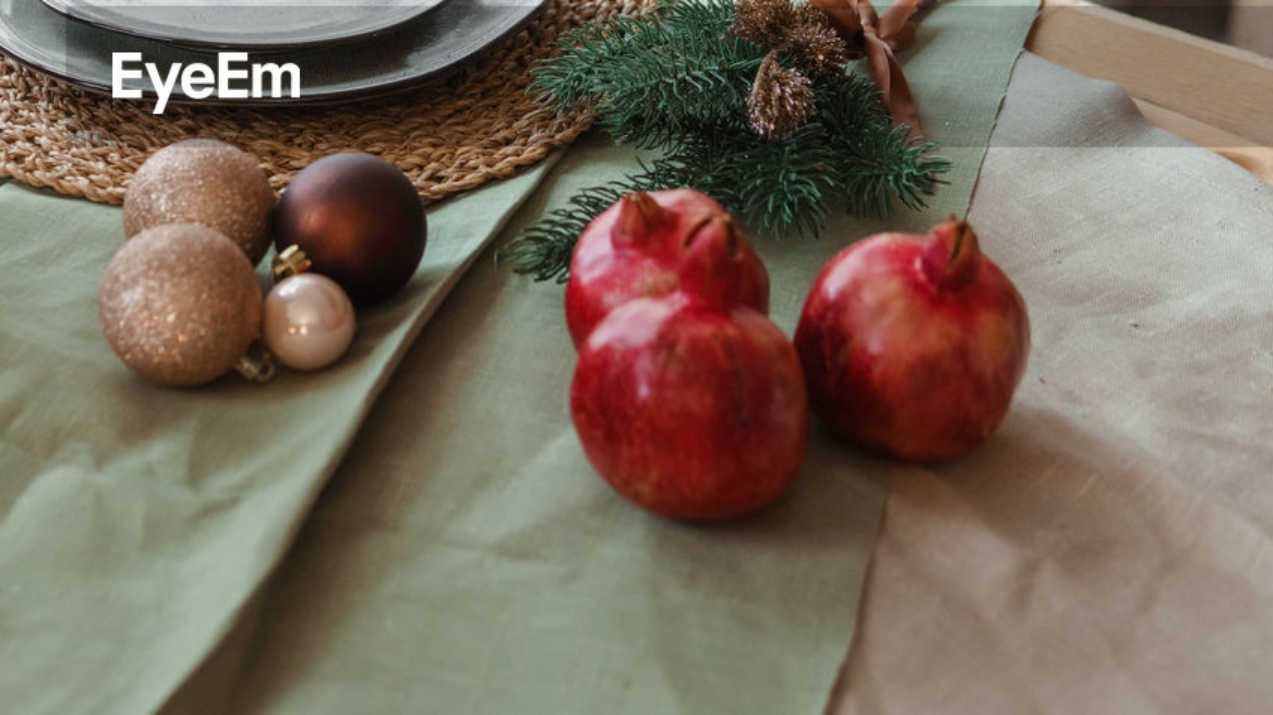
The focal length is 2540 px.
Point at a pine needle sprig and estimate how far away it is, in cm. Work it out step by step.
Location: (714, 126)
Endpoints: (537, 95), (936, 149)
Apparent span = √((936 − 537)² + (149 − 95)²) = 403 px
Actual span ≈ 16.6 cm
Depth = focal length × actual span / apparent span = 2540 × 16.6 / 403 = 104.6 cm
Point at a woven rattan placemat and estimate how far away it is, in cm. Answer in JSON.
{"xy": [111, 140], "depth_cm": 106.9}
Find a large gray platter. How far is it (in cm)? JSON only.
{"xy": [330, 65], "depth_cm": 109.5}
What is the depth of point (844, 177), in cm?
102.6
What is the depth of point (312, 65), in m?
1.093
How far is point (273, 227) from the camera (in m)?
0.986
